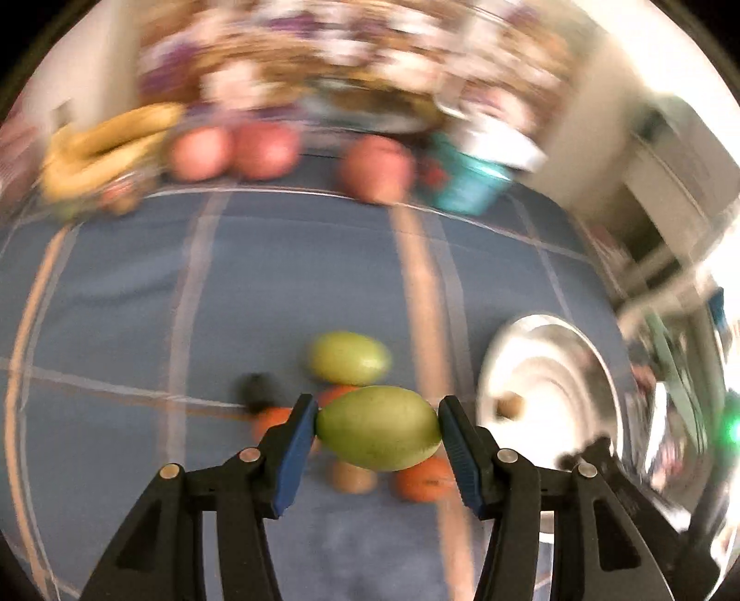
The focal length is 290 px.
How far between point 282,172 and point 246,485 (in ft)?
1.012

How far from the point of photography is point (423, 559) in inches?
6.30

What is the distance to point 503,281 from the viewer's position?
0.307 metres

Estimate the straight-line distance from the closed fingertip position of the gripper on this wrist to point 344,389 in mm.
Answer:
55

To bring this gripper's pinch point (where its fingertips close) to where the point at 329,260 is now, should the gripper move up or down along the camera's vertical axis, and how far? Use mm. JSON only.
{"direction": "up", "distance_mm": 92}

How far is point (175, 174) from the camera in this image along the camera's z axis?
0.752 ft

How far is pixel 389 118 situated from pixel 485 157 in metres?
0.131

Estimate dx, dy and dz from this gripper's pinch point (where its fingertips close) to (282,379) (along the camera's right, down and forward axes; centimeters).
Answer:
(-6.6, 0.5, 6.5)

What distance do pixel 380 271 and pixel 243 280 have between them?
0.122 meters

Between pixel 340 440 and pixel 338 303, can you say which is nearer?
pixel 340 440

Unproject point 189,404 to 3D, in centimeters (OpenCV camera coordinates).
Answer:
(-13.1, 5.7, 16.6)

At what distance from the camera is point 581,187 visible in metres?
0.456

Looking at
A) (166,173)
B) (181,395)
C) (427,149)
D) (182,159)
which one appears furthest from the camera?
(427,149)

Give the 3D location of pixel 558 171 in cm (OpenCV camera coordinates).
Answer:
(38.2, -31.5, 43.3)

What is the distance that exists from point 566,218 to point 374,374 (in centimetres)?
57.1

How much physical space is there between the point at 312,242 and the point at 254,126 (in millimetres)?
157

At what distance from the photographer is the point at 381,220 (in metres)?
0.288

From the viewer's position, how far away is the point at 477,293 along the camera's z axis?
0.926ft

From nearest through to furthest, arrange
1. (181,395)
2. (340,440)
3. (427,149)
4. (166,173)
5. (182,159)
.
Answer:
(340,440), (181,395), (182,159), (166,173), (427,149)

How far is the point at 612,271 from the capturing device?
44.1 centimetres

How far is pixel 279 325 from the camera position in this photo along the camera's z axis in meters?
0.211

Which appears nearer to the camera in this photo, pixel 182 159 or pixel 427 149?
pixel 182 159

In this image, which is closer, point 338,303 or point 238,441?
point 238,441

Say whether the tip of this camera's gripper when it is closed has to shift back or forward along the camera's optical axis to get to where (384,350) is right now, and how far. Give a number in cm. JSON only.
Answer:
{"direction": "forward", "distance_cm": 9.7}

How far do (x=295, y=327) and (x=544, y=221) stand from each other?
1.548ft

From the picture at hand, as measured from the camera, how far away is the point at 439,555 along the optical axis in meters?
0.164

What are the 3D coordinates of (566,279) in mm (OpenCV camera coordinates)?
(301, -70, 367)
